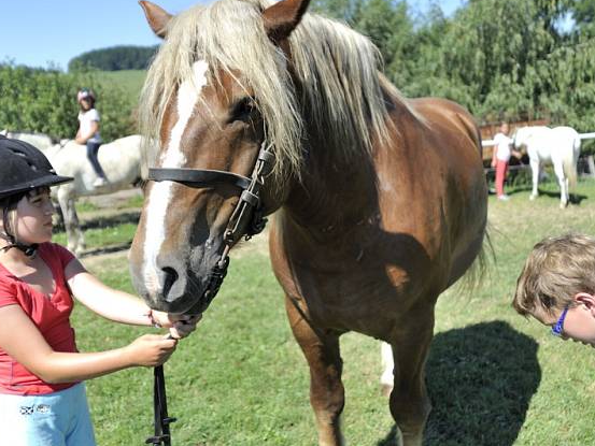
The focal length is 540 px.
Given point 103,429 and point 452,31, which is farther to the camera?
point 452,31

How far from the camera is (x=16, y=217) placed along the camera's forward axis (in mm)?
1771

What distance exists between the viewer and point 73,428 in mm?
2002

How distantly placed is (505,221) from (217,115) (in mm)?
8758

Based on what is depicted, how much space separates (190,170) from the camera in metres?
1.48

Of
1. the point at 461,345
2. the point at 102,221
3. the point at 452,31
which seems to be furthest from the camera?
the point at 452,31

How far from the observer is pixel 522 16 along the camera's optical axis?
1792cm

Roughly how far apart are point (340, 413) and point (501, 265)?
14.6ft

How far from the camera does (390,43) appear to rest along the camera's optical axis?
30.5 meters

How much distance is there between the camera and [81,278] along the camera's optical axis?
2089 millimetres

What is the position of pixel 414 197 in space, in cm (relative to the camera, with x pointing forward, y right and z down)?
(237, 52, -11)

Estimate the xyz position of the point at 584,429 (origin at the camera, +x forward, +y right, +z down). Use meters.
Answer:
(3.16, 1.69, 1.22)

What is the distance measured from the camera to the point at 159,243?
1.45 meters

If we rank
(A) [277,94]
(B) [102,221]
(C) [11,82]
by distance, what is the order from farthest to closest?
(C) [11,82] → (B) [102,221] → (A) [277,94]

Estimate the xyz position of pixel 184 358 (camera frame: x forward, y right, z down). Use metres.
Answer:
(4.66, -0.97, 1.16)

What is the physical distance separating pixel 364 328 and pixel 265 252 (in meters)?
6.22

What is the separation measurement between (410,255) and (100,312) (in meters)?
1.27

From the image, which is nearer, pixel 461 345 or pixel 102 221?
pixel 461 345

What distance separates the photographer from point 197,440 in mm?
3427

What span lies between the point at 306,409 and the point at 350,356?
968mm

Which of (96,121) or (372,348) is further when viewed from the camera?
(96,121)

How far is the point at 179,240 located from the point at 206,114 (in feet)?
1.20

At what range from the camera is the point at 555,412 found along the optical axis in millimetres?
3364
